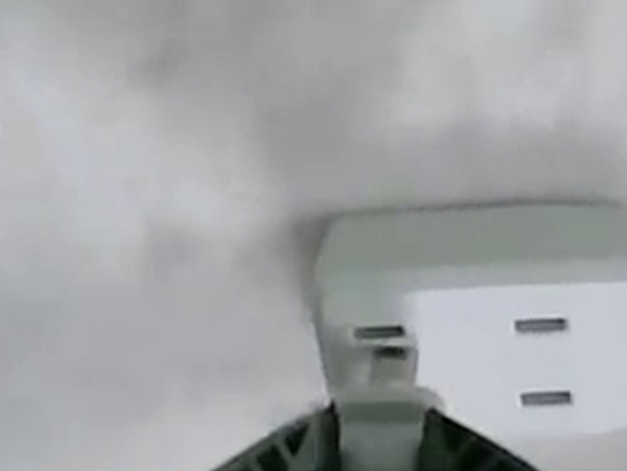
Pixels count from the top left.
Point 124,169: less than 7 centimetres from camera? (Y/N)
N
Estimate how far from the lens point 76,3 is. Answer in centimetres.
14.7 centimetres
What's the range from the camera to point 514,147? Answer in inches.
5.8 inches
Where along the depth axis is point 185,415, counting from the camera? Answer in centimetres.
17.5 centimetres
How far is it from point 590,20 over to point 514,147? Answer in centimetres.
2.0 centimetres
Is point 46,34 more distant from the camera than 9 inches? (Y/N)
N
